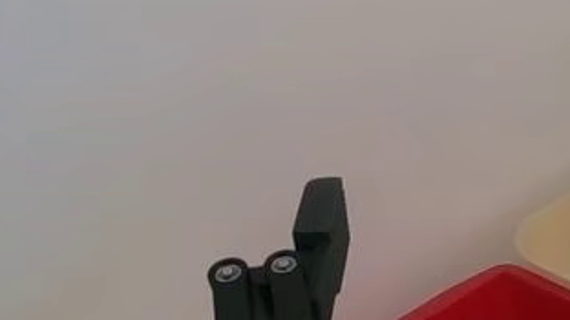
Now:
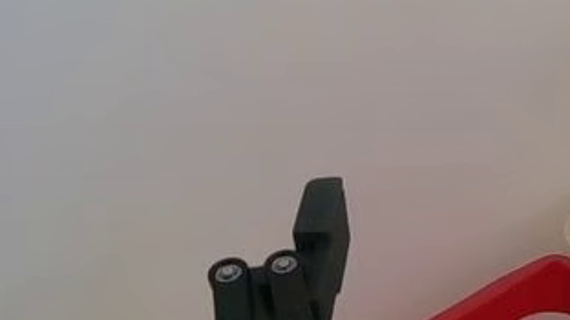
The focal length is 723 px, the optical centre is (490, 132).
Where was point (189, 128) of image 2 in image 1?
[108, 134]
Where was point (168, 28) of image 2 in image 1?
[85, 24]
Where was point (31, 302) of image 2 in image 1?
out of view
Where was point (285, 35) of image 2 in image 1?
[217, 34]
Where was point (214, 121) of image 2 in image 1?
[137, 126]
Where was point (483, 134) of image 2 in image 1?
[431, 139]
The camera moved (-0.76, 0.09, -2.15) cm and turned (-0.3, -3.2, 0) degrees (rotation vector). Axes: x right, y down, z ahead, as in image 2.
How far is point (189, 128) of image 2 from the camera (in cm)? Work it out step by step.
In image 1: (108, 134)
Lens distortion: small
Corrected for the turn = (108, 134) rotated by (0.3, 3.2, 0) degrees = (158, 130)
Disparity in x = 158 - 189 = -31 px
Pixels from centre = 158 - 490 = -332 px
Depth = (focal length * move right - pixels from centre * move ahead) / disparity = (723 * (-0.76) - (-332) * (-2.15)) / (-31) = (-549.48 - 713.8) / (-31) = -1263.28 / (-31) = 40.8 cm
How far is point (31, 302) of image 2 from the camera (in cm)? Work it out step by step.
In image 1: out of view, so can't triangulate
Depth by eye: about 36.6 cm
